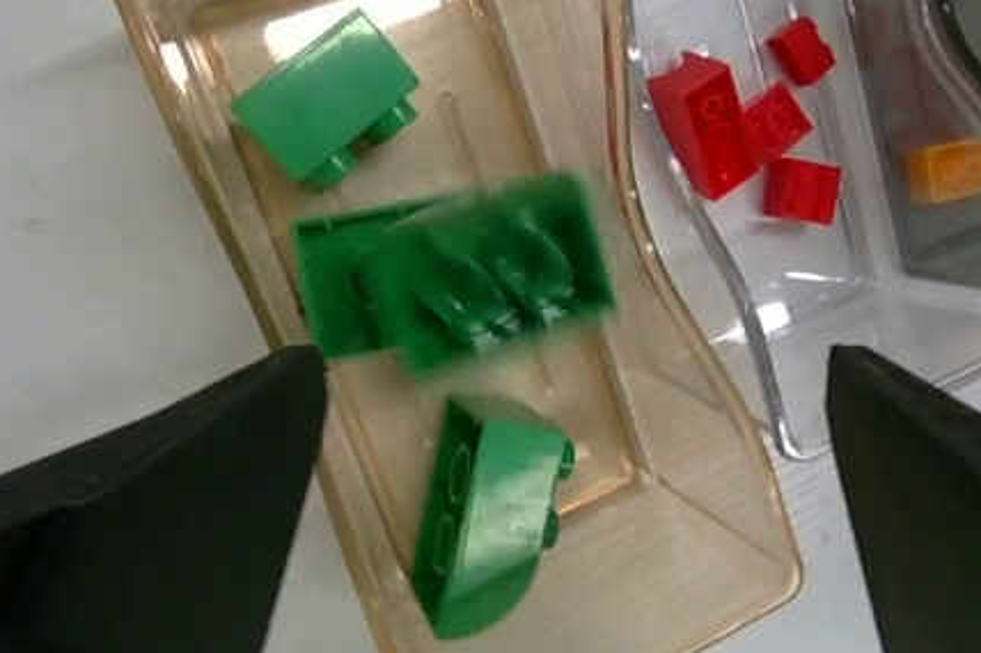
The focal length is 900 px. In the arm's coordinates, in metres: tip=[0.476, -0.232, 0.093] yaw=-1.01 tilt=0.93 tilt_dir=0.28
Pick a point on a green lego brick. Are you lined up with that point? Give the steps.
Green lego brick: pixel (340, 92)
Spot straight below the gripper: (513, 344)
Offset right in the picture ~ -0.034 m
Offset up in the picture ~ 0.051 m
Picture right, in the arm's axes = (cos(yaw), sin(yaw)) = (cos(-1.01), sin(-1.01)) = (0.532, -0.847)
Picture up, in the arm's axes = (-sin(yaw), cos(yaw)) = (0.847, 0.532)
Move = offset right * picture right + offset up * picture up = -0.034 * (0.532, -0.847) + 0.051 * (0.847, 0.532) = (0.025, 0.056) m
Goal = tip + move = (0.476, -0.232) + (0.025, 0.056) = (0.501, -0.176) m
Length of the move = sqrt(0.025**2 + 0.056**2) = 0.061 m
Lined up (within 0.02 m)? 0.061 >= 0.02, so no
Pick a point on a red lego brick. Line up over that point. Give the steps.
Red lego brick: pixel (697, 104)
Spot straight below the gripper: (513, 344)
Offset right in the picture ~ 0.051 m
Offset up in the picture ~ 0.054 m
Picture right, in the arm's axes = (cos(yaw), sin(yaw)) = (cos(-1.01), sin(-1.01)) = (0.532, -0.847)
Picture up, in the arm's axes = (-sin(yaw), cos(yaw)) = (0.847, 0.532)
Move = offset right * picture right + offset up * picture up = 0.051 * (0.532, -0.847) + 0.054 * (0.847, 0.532) = (0.073, -0.014) m
Goal = tip + move = (0.476, -0.232) + (0.073, -0.014) = (0.549, -0.246) m
Length of the move = sqrt(0.073**2 + (-0.014)**2) = 0.074 m
Lined up before the move (within 0.02 m)? 0.074 >= 0.02, so no
